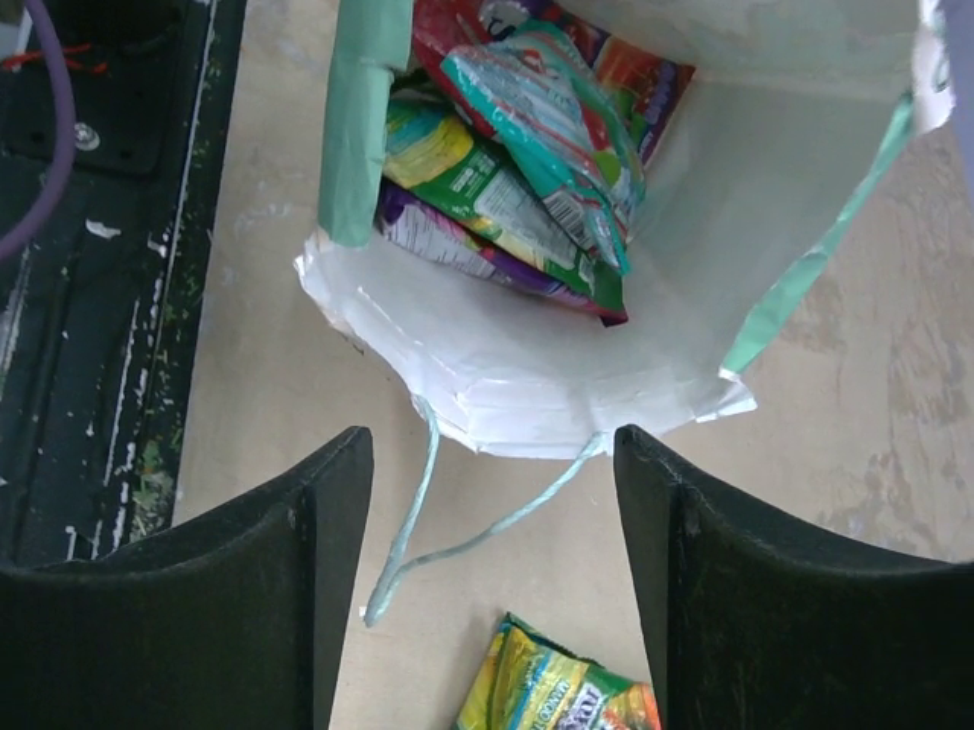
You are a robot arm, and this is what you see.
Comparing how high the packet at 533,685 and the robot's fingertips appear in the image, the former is lower.
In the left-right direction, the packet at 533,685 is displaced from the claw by 0.02m to the right.
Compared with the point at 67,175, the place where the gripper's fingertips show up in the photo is lower.
